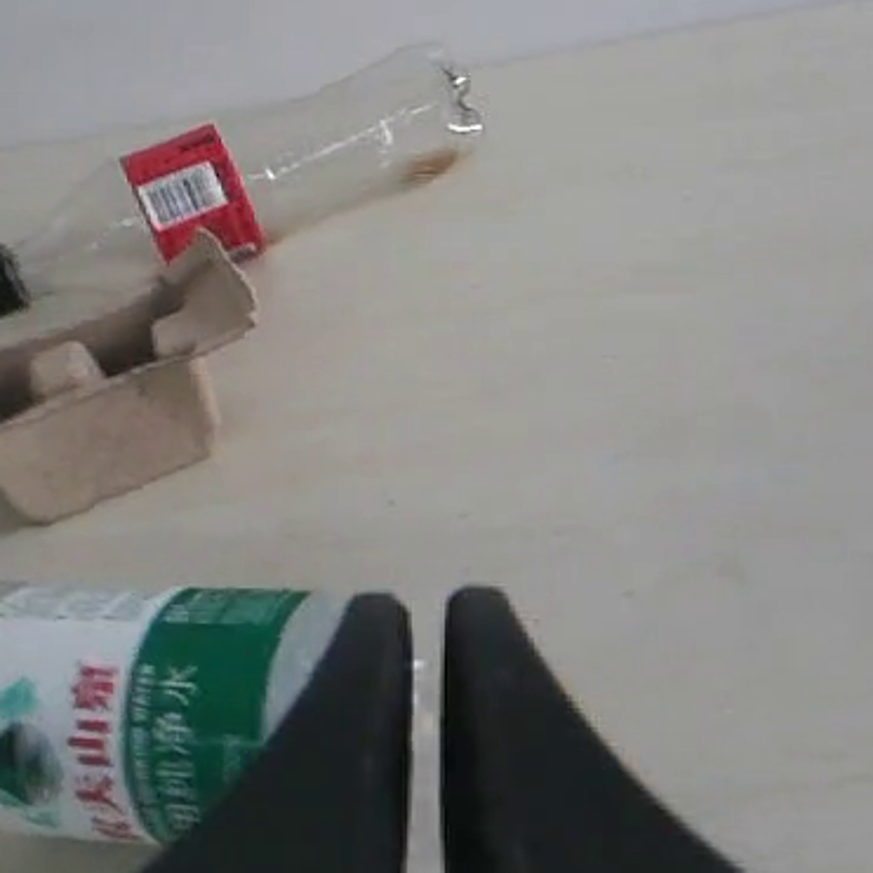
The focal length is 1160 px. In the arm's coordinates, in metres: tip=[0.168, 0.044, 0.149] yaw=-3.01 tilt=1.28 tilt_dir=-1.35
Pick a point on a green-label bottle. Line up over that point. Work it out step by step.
Green-label bottle: at (69, 730)
Spot straight below the gripper: below the picture
Gap right in the picture: about -0.120 m
Gap up in the picture: about 0.094 m
Picture right, in the arm's axes = (cos(yaw), sin(yaw)) = (cos(-3.01), sin(-3.01)) = (-0.991, -0.131)
Picture up, in the arm's axes = (-sin(yaw), cos(yaw)) = (0.131, -0.991)
Move = gap right * picture right + gap up * picture up = -0.120 * (-0.991, -0.131) + 0.094 * (0.131, -0.991) = (0.131, -0.077) m
Target = tip + move = (0.168, 0.044) + (0.131, -0.077) = (0.299, -0.033) m
Distance to move = sqrt(0.131^2 + (-0.077)^2) = 0.152 m
Lined up before the move (within 0.02 m)? 0.152 >= 0.02, so no
